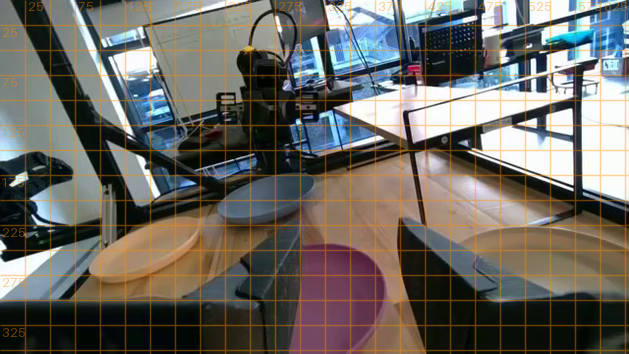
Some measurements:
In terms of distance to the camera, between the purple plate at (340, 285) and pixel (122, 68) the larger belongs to pixel (122, 68).
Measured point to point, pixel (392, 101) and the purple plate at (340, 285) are 373mm apart.
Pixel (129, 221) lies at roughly 726mm from the camera.
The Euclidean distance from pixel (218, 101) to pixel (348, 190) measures 294mm.
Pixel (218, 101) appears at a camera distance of 561mm.
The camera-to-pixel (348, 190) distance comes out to 637mm.
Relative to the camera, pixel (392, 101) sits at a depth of 600mm.
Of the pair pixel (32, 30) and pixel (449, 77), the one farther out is pixel (449, 77).
